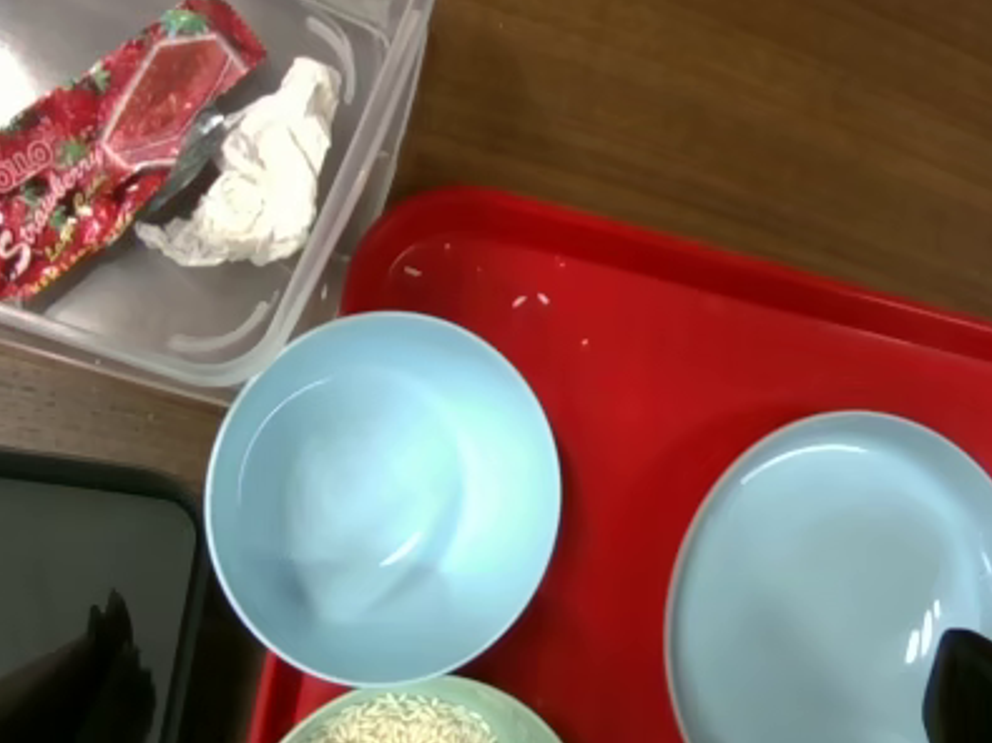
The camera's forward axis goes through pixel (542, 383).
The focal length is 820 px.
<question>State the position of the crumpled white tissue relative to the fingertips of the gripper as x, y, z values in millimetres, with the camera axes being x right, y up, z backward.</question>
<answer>-103, 111, -197</answer>
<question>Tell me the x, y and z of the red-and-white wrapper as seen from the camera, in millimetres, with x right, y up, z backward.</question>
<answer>-162, 87, -291</answer>
